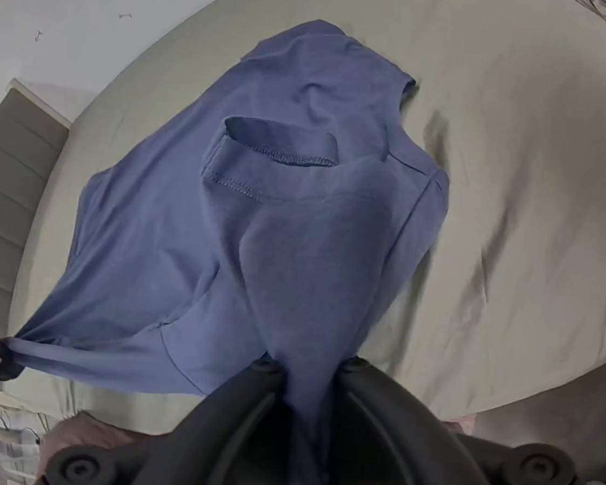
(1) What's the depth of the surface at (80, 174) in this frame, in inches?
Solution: 26.7 inches
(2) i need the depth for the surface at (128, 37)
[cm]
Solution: 86.3 centimetres
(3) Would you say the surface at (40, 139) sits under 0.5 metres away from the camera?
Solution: no
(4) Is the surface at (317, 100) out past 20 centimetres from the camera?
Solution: yes
